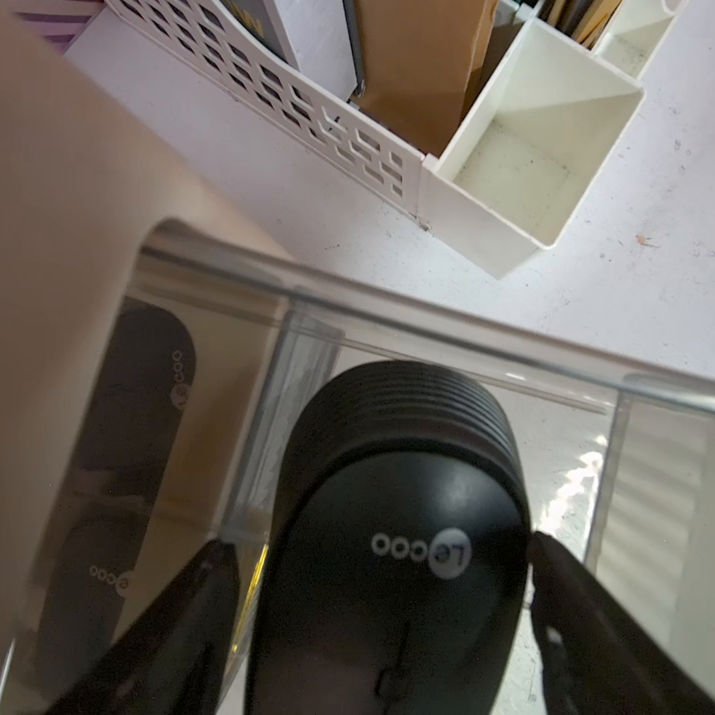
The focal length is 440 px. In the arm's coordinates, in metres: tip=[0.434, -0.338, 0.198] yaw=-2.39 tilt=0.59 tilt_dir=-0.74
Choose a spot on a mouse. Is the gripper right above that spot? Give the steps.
Mouse: at (401, 447)
Where the gripper would land: (378, 565)
Error right in the picture ≈ 0.005 m
Error up in the picture ≈ 0.026 m
Picture right, in the arm's axes = (cos(yaw), sin(yaw)) = (cos(-2.39), sin(-2.39)) = (-0.731, -0.683)
Picture up, in the arm's axes = (-sin(yaw), cos(yaw)) = (0.683, -0.731)
Move = error right * picture right + error up * picture up = 0.005 * (-0.731, -0.683) + 0.026 * (0.683, -0.731) = (0.014, -0.022) m
Goal = tip + move = (0.434, -0.338) + (0.014, -0.022) = (0.448, -0.360) m
Length of the move = sqrt(0.014^2 + (-0.022)^2) = 0.026 m
Lined up (within 0.02 m)? 0.026 >= 0.02, so no
